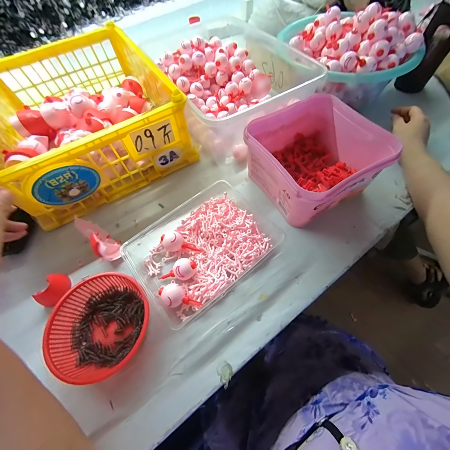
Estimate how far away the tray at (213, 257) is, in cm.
36.2
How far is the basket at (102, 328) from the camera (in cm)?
31.0
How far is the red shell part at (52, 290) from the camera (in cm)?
35.0
